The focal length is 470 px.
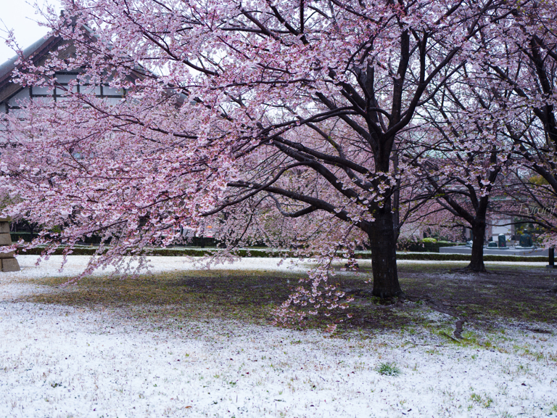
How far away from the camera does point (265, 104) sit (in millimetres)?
7056

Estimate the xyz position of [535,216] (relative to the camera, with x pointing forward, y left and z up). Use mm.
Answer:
(14171, -7530, -224)

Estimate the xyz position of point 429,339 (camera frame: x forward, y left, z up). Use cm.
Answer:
(662, -209, -181)

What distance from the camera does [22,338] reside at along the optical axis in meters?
5.72

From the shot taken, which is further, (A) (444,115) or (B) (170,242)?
(A) (444,115)

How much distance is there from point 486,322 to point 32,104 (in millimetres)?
16423

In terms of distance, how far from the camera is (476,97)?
1200cm

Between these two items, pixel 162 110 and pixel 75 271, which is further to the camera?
pixel 75 271

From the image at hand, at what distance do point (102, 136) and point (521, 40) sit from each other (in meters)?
8.53

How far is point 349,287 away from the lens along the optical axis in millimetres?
11724

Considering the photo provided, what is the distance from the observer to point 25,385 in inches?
160

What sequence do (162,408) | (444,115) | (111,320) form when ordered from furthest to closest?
1. (444,115)
2. (111,320)
3. (162,408)

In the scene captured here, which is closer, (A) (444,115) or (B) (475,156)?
(B) (475,156)

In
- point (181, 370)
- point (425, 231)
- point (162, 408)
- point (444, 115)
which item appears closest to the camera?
point (162, 408)

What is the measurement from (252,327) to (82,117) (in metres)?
4.89

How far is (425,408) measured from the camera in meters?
4.04

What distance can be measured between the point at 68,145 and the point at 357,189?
259 inches

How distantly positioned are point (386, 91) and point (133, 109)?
21.1 feet

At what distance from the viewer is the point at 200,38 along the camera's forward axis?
722 centimetres

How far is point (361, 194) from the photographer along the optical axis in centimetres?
764

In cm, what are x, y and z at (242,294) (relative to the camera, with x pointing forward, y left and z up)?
(1062, 83, -197)

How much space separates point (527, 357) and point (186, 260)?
16.2m

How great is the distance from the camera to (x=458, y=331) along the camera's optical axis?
7.11 metres
